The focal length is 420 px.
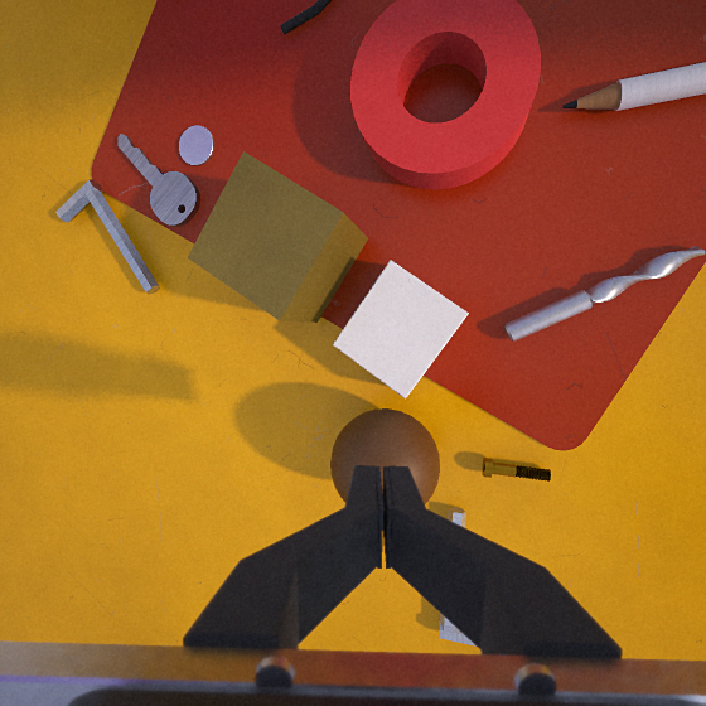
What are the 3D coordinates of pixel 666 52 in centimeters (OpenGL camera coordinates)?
(11.4, 10.9, -15.4)

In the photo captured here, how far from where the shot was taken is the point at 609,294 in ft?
0.52

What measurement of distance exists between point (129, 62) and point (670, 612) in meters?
0.34

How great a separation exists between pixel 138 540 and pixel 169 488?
0.116ft

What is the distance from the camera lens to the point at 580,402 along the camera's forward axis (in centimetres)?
16.8

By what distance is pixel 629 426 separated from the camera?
0.544 feet

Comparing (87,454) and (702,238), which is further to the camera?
(87,454)

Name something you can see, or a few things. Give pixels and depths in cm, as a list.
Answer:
- key (165,187): 20.0 cm
- coin (197,145): 19.7 cm
- block (400,329): 16.3 cm
- ball (386,448): 14.8 cm
- bolt (513,470): 17.1 cm

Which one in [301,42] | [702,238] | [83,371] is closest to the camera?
[702,238]

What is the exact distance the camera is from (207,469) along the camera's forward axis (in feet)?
0.69

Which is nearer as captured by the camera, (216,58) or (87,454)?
(216,58)

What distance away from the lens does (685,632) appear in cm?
16.5

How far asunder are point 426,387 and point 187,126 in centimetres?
16.5

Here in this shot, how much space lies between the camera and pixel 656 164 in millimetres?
157

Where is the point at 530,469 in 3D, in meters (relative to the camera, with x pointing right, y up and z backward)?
(0.071, -0.047, -0.171)

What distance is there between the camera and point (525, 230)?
0.17 m

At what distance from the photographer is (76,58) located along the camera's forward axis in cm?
21.4
